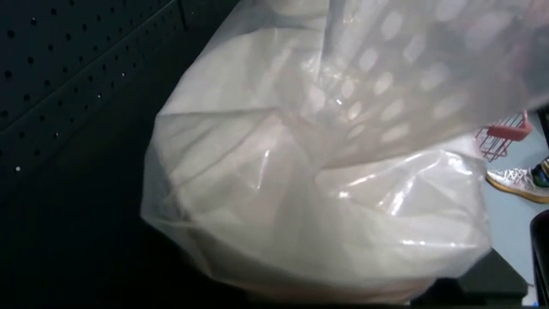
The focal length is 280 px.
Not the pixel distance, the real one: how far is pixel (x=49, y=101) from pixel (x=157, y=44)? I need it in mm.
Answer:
194 millimeters
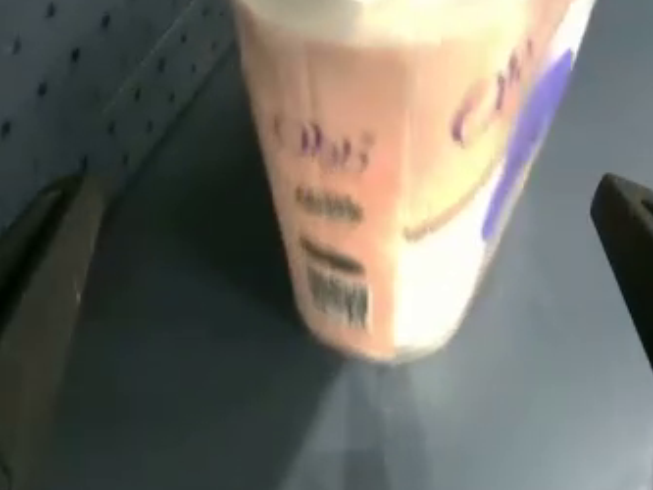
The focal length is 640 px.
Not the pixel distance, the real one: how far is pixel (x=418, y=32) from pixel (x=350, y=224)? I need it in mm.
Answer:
69 millimeters
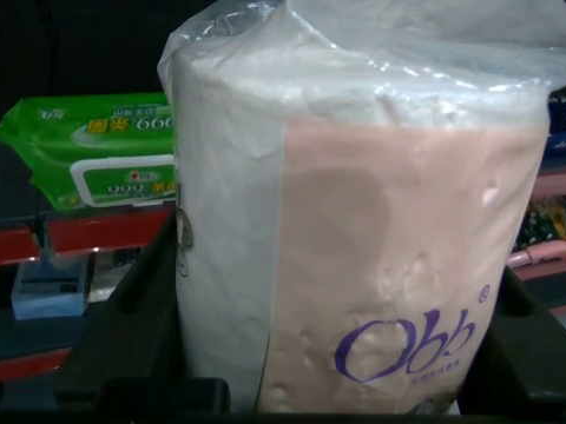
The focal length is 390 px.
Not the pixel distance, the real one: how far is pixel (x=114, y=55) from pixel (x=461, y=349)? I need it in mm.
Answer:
566 millimeters
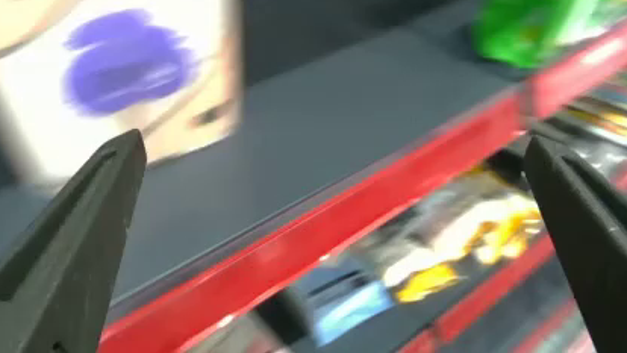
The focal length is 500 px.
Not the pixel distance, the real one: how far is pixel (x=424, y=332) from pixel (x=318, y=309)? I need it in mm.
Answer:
162 millimeters
